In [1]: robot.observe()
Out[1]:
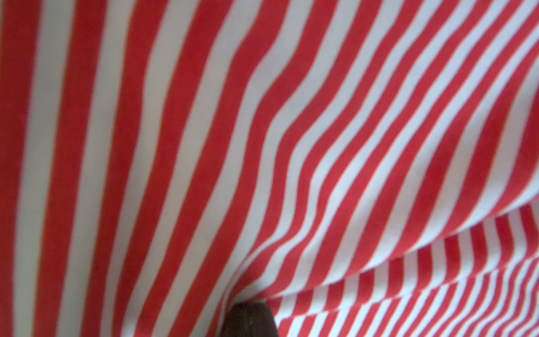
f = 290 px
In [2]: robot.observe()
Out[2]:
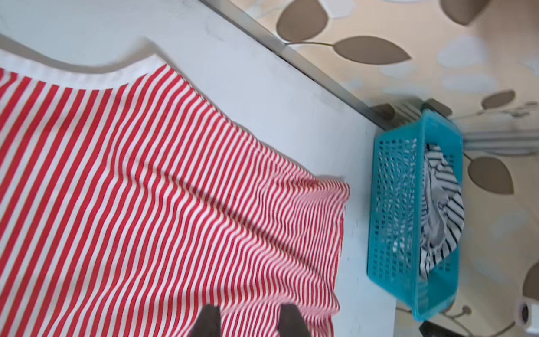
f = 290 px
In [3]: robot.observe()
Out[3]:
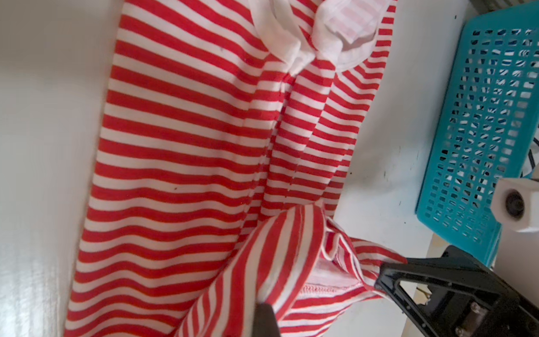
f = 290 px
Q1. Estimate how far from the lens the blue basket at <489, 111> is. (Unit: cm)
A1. Judging by eye, the blue basket at <489, 111> is 38.0 centimetres from the camera.

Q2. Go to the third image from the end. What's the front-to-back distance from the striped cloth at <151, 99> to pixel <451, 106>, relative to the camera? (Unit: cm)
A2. Measured from the camera, pixel <451, 106> sits behind the striped cloth at <151, 99> by 2.3 centimetres.

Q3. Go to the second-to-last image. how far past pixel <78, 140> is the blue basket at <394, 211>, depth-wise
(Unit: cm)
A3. The additional distance from the camera to the blue basket at <394, 211>, beyond pixel <78, 140>, is 32.6 centimetres.

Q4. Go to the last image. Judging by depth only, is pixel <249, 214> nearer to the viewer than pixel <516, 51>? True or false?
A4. True

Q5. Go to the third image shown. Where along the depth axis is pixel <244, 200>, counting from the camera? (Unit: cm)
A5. The depth of pixel <244, 200> is 17.5 centimetres.

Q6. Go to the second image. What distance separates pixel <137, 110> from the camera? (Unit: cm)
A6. Relative to the camera, pixel <137, 110> sits at a depth of 27.5 centimetres.

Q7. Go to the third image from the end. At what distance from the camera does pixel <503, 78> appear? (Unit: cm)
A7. From where the picture was taken, pixel <503, 78> is about 8.1 centimetres away.

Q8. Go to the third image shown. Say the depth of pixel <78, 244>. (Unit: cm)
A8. Along the camera's viewing axis, pixel <78, 244> is 12.8 centimetres out.

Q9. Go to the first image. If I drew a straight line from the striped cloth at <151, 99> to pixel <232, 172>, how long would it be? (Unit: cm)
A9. The Euclidean distance from the striped cloth at <151, 99> to pixel <232, 172> measures 2.5 centimetres.

